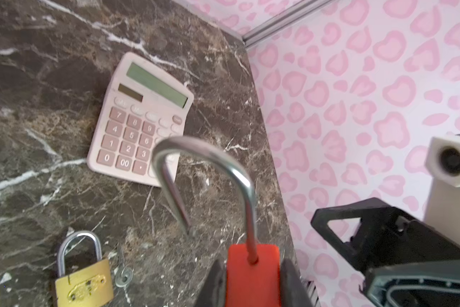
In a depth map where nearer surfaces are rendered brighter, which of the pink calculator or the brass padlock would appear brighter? the brass padlock
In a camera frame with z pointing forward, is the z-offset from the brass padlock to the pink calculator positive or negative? positive
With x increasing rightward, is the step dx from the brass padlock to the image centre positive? yes
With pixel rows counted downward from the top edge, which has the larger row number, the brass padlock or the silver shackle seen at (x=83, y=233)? the brass padlock
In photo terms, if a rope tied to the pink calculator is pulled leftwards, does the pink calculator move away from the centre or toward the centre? away from the centre
